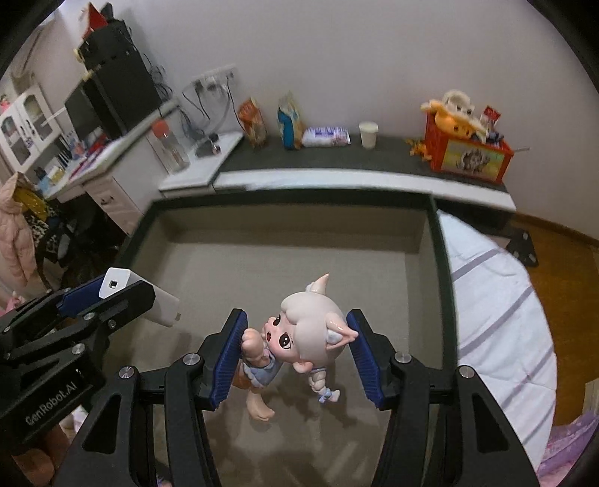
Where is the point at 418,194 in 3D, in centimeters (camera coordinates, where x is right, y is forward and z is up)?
(9.6, 15.8, 4.9)

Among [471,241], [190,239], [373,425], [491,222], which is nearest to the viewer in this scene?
[373,425]

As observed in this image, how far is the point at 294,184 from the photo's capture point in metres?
0.754

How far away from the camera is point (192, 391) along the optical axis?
5.9 cm

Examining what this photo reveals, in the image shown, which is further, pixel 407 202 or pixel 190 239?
pixel 190 239

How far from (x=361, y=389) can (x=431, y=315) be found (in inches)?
2.83

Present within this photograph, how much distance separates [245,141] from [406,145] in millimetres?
735

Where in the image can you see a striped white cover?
(494, 299)

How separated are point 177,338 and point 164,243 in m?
0.118

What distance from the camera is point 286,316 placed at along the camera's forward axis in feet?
0.350

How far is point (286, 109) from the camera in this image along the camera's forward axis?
749mm

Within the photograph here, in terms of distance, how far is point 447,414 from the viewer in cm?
5.2

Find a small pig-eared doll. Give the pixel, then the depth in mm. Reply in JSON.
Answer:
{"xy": [300, 337], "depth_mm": 99}

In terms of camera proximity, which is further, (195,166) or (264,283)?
(195,166)

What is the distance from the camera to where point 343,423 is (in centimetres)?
12.8

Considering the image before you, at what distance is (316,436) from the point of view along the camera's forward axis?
126 mm

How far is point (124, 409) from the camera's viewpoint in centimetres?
4.3

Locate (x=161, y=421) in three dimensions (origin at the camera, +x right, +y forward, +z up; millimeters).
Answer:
(-119, 140, -146)

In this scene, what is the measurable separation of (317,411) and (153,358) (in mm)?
158
